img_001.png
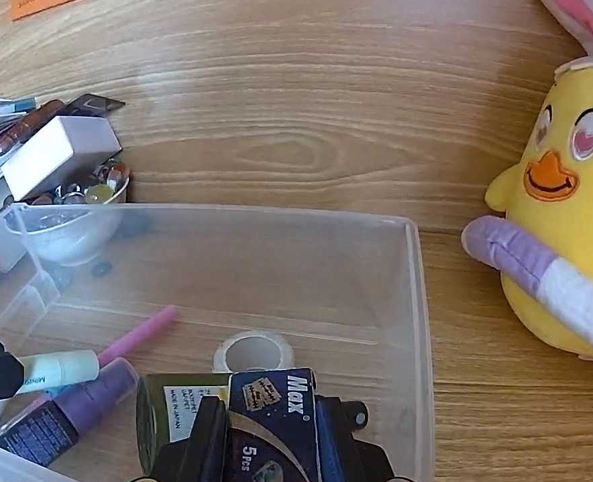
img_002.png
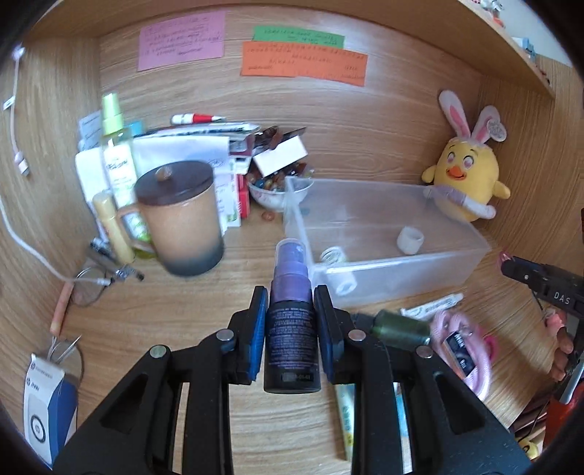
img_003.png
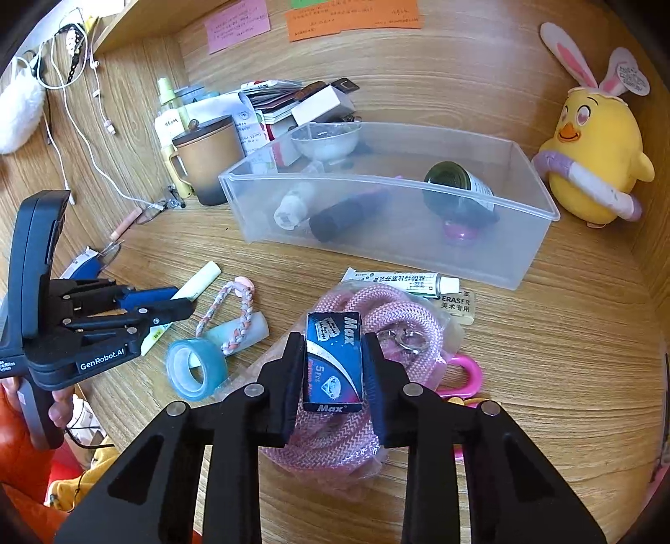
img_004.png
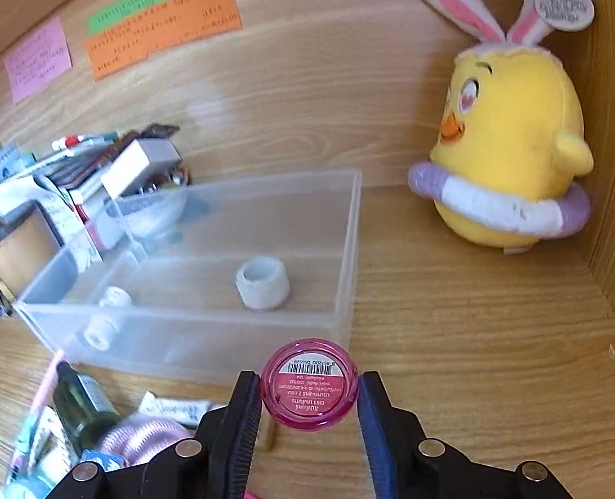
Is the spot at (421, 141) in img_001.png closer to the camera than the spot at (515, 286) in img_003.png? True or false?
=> False
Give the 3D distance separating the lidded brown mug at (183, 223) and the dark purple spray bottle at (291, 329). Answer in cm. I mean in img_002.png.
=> 15.7 cm
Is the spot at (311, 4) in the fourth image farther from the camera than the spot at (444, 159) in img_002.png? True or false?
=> False
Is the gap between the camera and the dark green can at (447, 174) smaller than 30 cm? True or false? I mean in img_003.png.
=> True
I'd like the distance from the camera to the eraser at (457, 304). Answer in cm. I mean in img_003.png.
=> 15.2 cm
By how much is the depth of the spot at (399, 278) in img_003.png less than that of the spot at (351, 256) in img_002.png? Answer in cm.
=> 12.8 cm
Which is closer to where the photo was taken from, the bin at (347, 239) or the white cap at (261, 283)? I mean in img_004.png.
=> The bin
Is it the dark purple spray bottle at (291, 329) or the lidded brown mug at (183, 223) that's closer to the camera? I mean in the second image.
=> The dark purple spray bottle
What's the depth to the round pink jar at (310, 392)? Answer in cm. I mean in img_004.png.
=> 11.3 cm
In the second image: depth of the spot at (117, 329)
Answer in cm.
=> 17.5 cm
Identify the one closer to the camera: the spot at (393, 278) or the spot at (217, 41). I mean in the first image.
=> The spot at (393, 278)
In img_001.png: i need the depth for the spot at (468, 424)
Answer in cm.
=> 18.0 cm
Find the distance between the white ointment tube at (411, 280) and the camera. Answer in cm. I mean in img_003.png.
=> 15.6 cm
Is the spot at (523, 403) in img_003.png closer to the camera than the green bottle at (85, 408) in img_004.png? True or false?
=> True
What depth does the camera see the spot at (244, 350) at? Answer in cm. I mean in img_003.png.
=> 16.5 cm
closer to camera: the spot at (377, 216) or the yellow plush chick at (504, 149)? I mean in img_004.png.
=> The yellow plush chick at (504, 149)
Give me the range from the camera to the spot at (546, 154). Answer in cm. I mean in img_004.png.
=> 18.9 cm
